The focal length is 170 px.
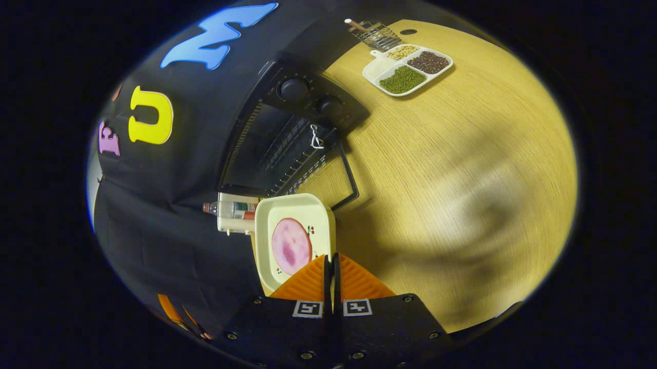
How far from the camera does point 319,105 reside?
21.1 cm

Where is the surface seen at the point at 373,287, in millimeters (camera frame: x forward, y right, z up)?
(85, 28, -72)

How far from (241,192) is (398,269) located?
371 mm

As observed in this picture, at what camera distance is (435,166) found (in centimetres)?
16.8

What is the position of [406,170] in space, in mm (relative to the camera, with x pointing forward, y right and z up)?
(199, 102, 27)

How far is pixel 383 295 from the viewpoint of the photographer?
0.074 metres

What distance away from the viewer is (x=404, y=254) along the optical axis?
0.179 meters

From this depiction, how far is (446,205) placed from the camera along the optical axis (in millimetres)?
152

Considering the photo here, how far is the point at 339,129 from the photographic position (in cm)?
27.5

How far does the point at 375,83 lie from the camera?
231 mm

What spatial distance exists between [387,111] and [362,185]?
146 mm

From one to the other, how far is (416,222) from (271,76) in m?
0.270

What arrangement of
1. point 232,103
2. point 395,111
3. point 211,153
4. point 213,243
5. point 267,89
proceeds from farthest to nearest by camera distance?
point 213,243
point 211,153
point 232,103
point 395,111
point 267,89

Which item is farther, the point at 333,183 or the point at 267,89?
the point at 333,183

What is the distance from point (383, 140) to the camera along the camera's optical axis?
234mm

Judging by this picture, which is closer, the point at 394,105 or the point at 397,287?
the point at 397,287

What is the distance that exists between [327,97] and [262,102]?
0.301 ft
